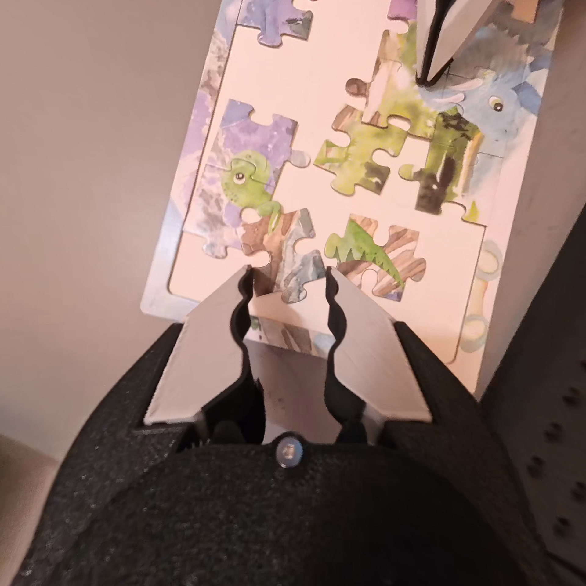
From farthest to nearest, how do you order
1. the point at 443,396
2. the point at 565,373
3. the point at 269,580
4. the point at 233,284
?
1. the point at 565,373
2. the point at 233,284
3. the point at 443,396
4. the point at 269,580

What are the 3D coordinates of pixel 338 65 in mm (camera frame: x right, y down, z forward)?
(29, -148, 160)

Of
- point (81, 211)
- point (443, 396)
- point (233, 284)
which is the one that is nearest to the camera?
point (443, 396)

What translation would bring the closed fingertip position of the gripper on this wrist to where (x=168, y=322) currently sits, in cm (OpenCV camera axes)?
(-7.9, 3.3, 0.3)

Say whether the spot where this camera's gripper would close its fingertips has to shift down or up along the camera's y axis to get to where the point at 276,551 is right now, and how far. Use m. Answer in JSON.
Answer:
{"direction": "down", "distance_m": 0.056}

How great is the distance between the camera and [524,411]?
0.138m

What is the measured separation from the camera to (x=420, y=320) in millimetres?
156

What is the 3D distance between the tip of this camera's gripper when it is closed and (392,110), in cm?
12.1

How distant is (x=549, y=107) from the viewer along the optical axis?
15.9 cm

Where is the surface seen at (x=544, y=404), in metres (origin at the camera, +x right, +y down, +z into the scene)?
(0.139, 0.062, 0.136)

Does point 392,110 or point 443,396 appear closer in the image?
point 443,396

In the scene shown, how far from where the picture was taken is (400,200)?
158 mm

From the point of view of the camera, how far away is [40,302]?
15.6 centimetres

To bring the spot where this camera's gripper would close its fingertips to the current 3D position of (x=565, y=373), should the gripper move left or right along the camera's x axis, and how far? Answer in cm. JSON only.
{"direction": "right", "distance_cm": 15.1}

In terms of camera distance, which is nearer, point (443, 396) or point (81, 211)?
point (443, 396)

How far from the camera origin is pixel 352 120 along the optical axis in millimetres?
159

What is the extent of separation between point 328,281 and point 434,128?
125mm

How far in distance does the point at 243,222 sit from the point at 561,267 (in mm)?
200

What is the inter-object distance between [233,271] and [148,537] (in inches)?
5.09

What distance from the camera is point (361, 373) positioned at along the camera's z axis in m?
0.073

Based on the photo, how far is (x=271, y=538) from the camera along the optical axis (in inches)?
1.60

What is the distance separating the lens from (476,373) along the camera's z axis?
155 mm

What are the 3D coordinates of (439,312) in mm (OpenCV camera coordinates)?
(93, 13, 156)

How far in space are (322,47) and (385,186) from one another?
10.0 centimetres

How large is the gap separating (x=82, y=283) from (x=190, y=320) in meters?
0.116

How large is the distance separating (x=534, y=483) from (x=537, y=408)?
39mm

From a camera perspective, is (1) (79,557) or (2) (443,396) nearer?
(1) (79,557)
